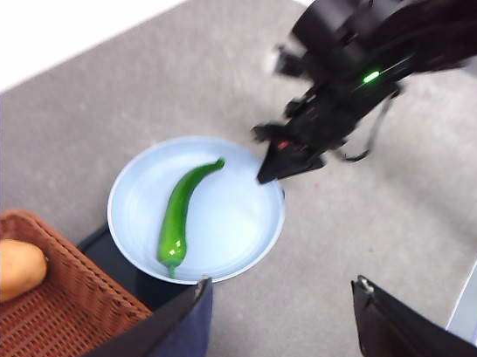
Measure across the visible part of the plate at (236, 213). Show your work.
Actual span ≈ 21.9 cm
Edges: (107, 210), (283, 210)
Span in pixels = 283 - 107 = 176 px
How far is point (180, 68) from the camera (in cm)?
76.1
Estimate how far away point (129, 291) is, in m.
0.481
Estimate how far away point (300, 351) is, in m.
0.462
